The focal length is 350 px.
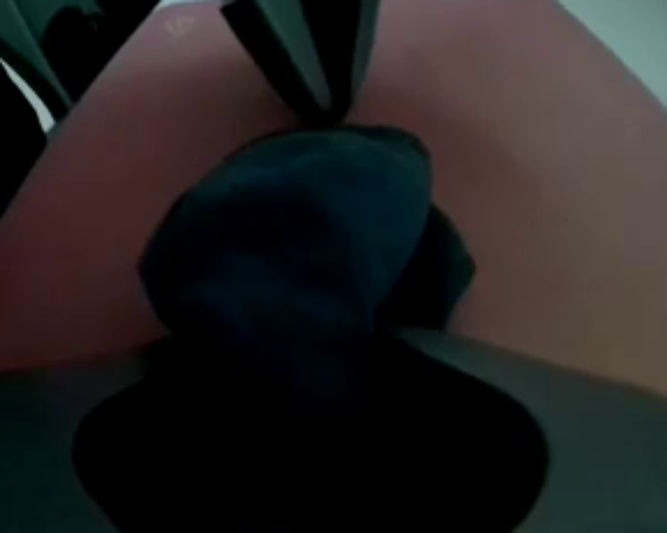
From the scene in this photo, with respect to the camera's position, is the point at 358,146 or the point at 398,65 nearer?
the point at 358,146

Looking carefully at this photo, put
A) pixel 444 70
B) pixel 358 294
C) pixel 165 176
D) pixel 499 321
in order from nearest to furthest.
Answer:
pixel 358 294, pixel 499 321, pixel 165 176, pixel 444 70

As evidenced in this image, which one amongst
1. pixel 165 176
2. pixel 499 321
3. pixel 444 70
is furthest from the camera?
pixel 444 70

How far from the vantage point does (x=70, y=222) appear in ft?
0.48

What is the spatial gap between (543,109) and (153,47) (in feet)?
0.92

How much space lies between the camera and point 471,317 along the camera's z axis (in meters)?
0.12

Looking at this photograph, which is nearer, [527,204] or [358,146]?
[358,146]

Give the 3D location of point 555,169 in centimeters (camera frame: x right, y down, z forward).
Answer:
(10.5, -3.9, 14.5)

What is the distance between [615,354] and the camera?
110mm

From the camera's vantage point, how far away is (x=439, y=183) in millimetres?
148

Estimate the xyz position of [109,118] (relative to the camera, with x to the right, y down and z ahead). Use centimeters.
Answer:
(-14.0, -8.3, 17.9)

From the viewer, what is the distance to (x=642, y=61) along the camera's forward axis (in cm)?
17.6

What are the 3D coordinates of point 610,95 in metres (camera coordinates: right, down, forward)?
(0.170, -0.090, 0.162)

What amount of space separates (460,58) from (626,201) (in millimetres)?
129

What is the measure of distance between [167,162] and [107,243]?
0.162ft

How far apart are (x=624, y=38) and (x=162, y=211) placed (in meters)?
0.35

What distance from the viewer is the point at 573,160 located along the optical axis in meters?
0.14

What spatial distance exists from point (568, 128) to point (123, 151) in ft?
0.79

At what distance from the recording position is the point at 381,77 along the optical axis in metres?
0.18

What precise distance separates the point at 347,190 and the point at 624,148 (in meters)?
0.16

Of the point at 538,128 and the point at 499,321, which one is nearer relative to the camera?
the point at 499,321

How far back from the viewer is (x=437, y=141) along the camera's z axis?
0.16m

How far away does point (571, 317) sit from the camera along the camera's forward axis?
0.388ft
